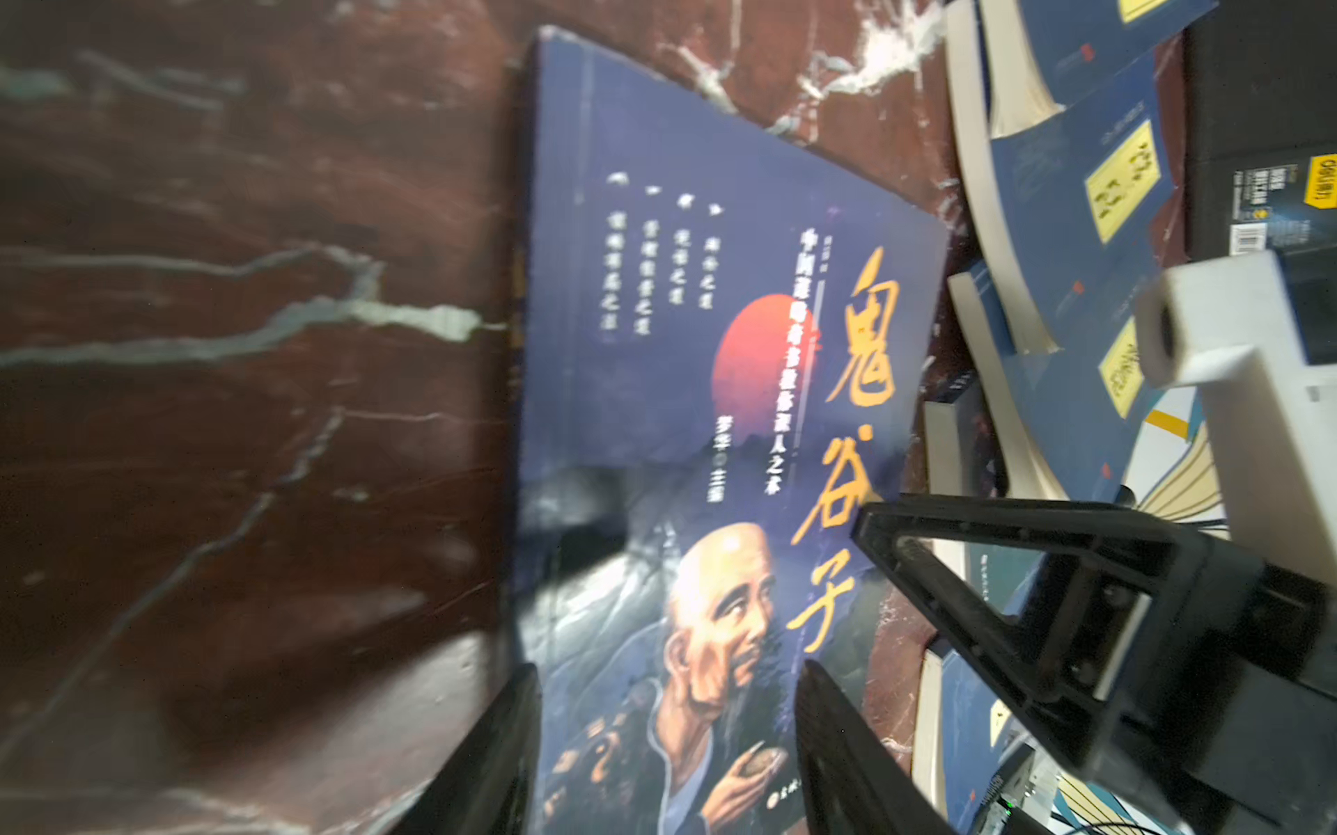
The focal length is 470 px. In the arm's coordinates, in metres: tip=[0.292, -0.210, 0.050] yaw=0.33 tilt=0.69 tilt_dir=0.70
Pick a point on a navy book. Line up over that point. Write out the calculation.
Navy book: pixel (735, 280)
Where the gripper would land: (615, 625)
Gap right in the picture ≈ 0.034 m
Gap up in the picture ≈ 0.075 m
Picture right, in the arm's axes = (cos(yaw), sin(yaw)) = (cos(0.33), sin(0.33)) = (0.946, 0.324)
Picture up, in the arm's axes = (-sin(yaw), cos(yaw)) = (-0.324, 0.946)
Move = gap right × picture right + gap up × picture up = 0.034 × (0.946, 0.324) + 0.075 × (-0.324, 0.946) = (0.008, 0.082) m
Target = tip + move = (0.292, -0.210) + (0.008, 0.082) = (0.300, -0.128) m
Distance to move = √(0.008² + 0.082²) = 0.082 m
Already lined up (within 0.02 m)? 0.082 ≥ 0.02, so no
